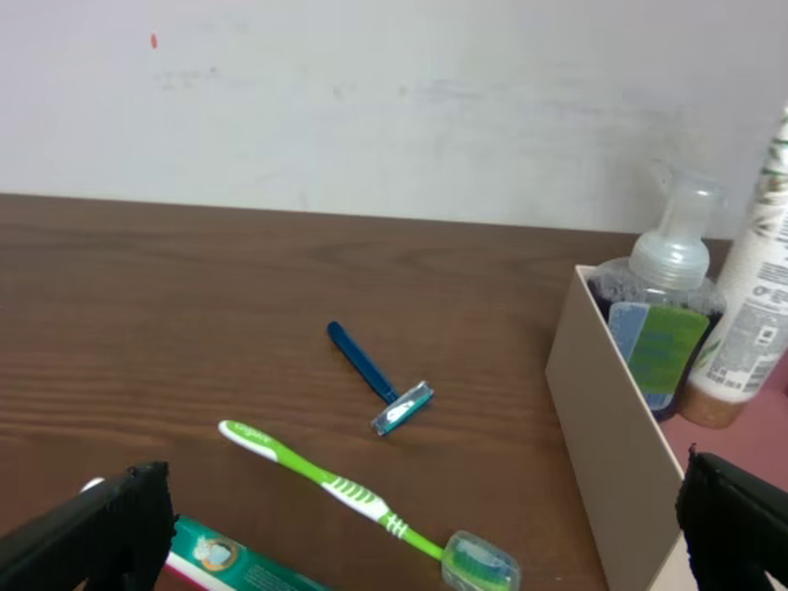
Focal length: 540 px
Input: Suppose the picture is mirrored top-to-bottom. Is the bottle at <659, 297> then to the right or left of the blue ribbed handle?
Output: Right.
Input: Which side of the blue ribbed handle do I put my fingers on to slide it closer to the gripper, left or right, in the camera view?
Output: Left.
